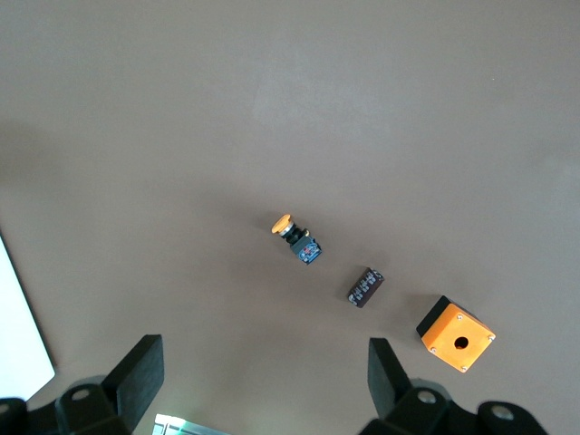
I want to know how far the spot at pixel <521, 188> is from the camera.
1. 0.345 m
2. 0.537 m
2
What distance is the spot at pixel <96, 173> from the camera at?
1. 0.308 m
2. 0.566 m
2
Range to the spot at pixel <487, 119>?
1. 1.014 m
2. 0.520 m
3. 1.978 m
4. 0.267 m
2
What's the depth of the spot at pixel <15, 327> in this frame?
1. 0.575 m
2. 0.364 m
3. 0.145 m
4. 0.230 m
1
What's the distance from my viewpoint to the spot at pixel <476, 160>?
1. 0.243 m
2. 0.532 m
2
